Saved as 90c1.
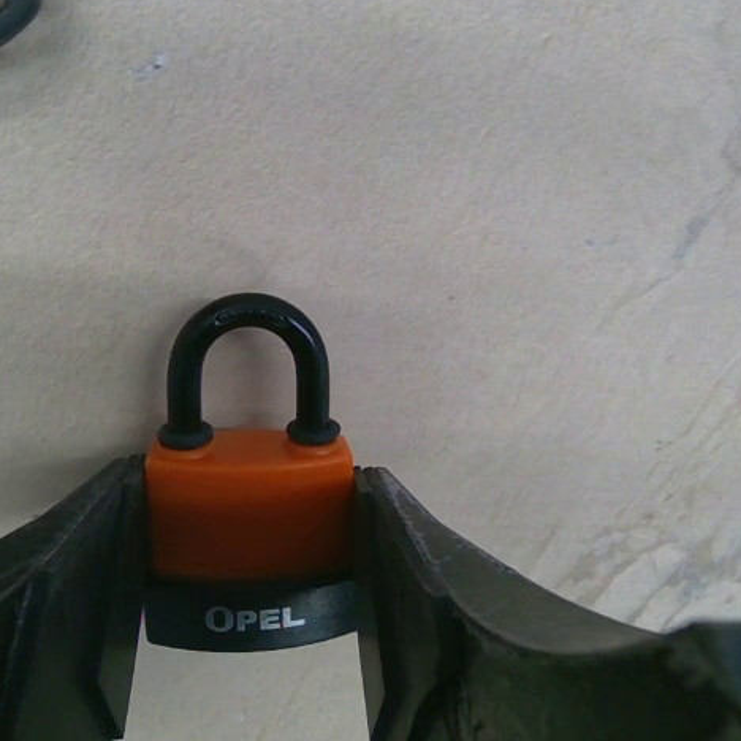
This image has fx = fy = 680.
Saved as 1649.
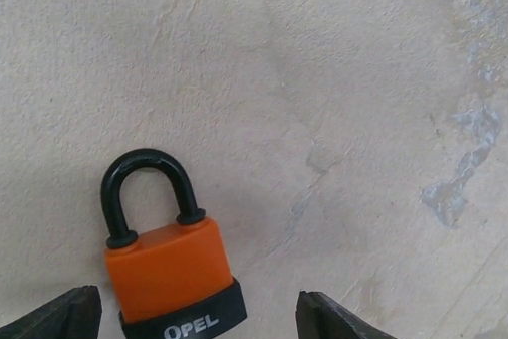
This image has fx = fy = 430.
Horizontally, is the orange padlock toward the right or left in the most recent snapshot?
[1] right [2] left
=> [2] left
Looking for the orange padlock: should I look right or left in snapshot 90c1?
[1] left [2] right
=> [1] left
